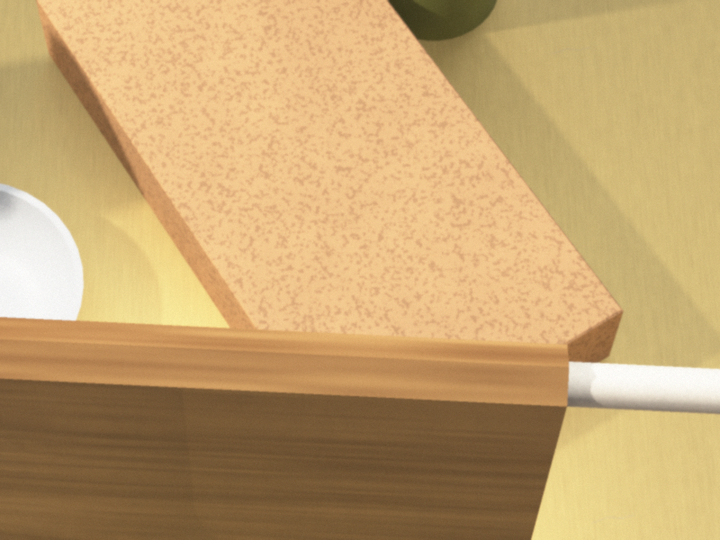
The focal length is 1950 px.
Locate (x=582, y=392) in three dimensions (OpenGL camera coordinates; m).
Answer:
(0.041, -0.023, -0.358)

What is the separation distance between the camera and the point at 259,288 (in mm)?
742

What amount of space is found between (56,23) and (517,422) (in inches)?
18.68

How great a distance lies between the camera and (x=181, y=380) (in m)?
0.356

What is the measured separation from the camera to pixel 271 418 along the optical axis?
0.367 m

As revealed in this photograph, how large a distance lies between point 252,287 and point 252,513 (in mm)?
334

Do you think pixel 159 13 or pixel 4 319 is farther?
pixel 159 13

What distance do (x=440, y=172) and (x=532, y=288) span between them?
6.1 centimetres

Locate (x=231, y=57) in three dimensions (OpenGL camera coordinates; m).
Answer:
(-0.052, 0.086, -0.788)

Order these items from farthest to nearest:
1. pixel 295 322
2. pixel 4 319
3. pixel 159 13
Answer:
pixel 159 13, pixel 295 322, pixel 4 319

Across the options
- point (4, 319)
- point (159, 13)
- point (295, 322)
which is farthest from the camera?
point (159, 13)

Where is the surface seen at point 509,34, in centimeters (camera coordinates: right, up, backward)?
(6.5, 10.2, -84.7)

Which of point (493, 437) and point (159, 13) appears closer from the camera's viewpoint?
point (493, 437)

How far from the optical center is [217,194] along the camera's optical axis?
76.0 cm

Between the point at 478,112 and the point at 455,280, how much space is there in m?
0.111

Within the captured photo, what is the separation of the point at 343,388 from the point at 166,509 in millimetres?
74

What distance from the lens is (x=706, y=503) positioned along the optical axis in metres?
0.753

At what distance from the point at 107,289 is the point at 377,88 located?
13.6 centimetres

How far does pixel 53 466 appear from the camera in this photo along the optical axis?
0.394 metres

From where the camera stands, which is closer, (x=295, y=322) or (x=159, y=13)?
(x=295, y=322)

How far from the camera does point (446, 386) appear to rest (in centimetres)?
35.6

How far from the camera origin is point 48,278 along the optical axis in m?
0.780

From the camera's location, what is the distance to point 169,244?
0.800m
